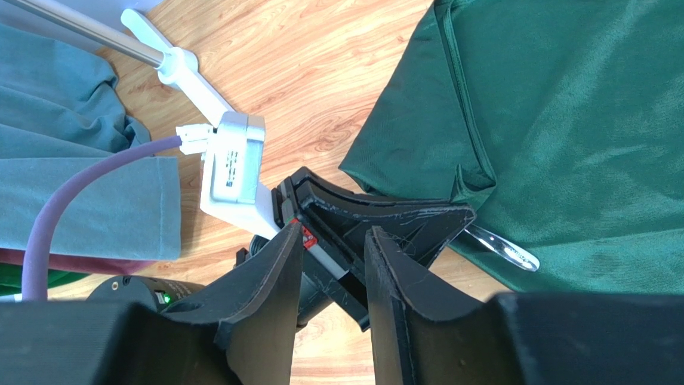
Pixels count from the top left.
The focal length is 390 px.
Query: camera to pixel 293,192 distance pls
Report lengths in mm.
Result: 232 mm
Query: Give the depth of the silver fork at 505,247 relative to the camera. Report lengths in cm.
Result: 32 cm
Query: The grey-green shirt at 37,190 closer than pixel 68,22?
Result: Yes
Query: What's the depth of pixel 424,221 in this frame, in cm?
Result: 26 cm
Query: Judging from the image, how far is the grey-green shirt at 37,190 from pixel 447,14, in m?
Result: 0.43 m
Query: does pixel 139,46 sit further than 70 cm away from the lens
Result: No
